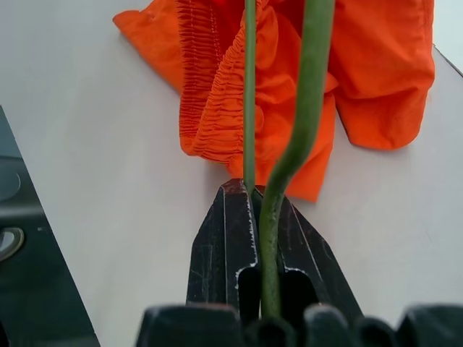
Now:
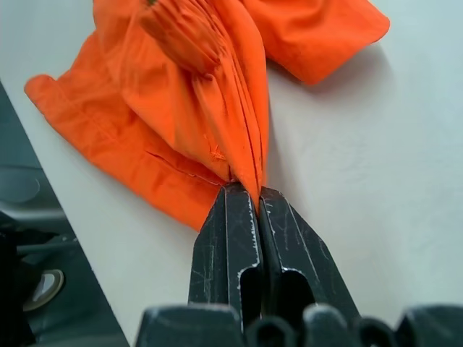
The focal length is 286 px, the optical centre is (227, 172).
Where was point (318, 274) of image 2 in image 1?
on the gripper
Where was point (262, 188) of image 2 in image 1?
on the gripper
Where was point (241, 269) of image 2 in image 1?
on the gripper
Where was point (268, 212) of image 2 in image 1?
on the gripper
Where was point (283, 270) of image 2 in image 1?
on the gripper
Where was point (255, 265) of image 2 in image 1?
on the gripper
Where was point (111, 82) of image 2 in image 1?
hidden
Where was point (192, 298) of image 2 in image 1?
on the gripper
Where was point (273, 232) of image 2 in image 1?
on the gripper
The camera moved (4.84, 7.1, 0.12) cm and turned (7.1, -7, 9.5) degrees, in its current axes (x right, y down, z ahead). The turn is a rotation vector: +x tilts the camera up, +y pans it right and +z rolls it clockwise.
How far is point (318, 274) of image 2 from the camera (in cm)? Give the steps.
Same point in image 1: it moves with the camera, so can't triangulate
Estimated depth ~ 5.8 cm
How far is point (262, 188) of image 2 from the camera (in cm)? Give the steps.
Same point in image 1: it moves with the camera, so can't triangulate
Estimated depth ~ 8.6 cm
